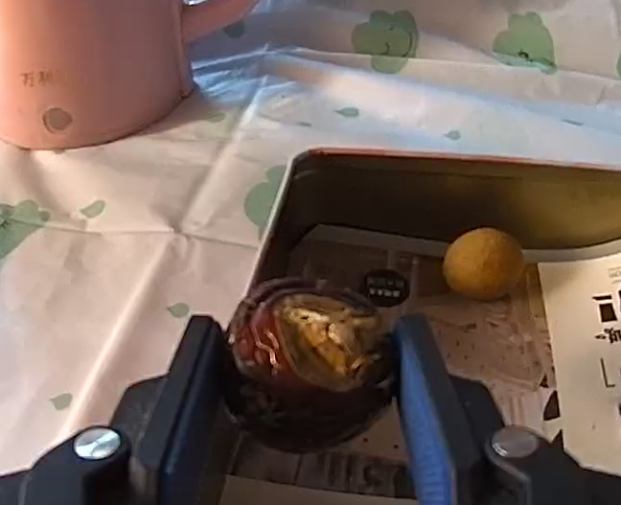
- For this photo, is the dark brown wrinkled fruit near column 307, row 358 or the metal tray near column 477, row 173 closer to the camera?
- The dark brown wrinkled fruit.
- For this photo, is the spot at column 98, row 188 or the spot at column 562, row 310 closer to the camera?
- The spot at column 562, row 310.
- For this photo, is the spot at column 611, row 32 or the spot at column 308, row 227 closer to the camera?
- The spot at column 308, row 227.
- For this photo, is the spot at column 606, row 338 or the spot at column 425, row 124 closer to the camera?
- The spot at column 606, row 338.
- The spot at column 374, row 44: less than 30 in from camera? True or false?
- True.
- Taking depth into account, what's the distance between the dark brown wrinkled fruit near column 307, row 358 and the metal tray near column 477, row 173? No need to be exact.
- ~5 in.
